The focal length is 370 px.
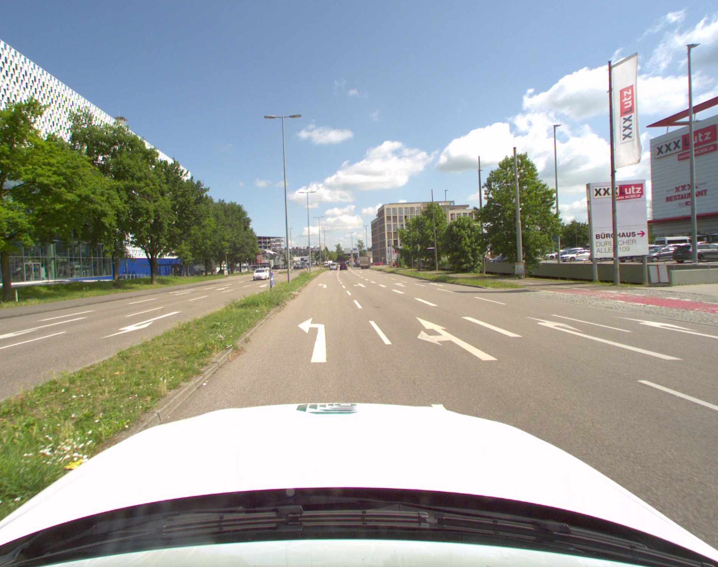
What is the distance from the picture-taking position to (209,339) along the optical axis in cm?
682

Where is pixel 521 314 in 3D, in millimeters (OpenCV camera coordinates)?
(4917, 928, 11982)

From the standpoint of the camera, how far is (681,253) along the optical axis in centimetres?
3655

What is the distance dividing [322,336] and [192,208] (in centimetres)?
3793

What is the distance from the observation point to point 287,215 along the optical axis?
2565 cm

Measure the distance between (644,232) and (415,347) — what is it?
849 inches

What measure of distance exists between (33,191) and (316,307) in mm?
23013

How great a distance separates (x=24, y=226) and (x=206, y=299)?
11.0 metres

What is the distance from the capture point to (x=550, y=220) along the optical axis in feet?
99.4

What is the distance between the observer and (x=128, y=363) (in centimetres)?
533

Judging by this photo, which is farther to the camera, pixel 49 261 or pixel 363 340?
pixel 49 261

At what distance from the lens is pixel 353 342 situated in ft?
24.6

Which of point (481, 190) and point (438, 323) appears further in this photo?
point (481, 190)

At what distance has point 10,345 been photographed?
26.0 feet

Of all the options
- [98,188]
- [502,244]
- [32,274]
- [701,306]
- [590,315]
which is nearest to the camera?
[590,315]

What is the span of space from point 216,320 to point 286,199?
59.0 feet

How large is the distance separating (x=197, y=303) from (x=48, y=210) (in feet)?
40.6

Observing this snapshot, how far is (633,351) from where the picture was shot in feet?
22.8

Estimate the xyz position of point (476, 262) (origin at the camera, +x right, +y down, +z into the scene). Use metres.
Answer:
(13.42, -2.45, 44.52)

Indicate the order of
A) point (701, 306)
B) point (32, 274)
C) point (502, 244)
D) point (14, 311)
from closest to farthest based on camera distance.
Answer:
point (701, 306)
point (14, 311)
point (502, 244)
point (32, 274)

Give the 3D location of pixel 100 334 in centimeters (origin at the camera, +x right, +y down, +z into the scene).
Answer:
(-659, 129, 880)

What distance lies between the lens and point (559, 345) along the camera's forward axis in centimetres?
749

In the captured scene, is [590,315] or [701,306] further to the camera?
[701,306]
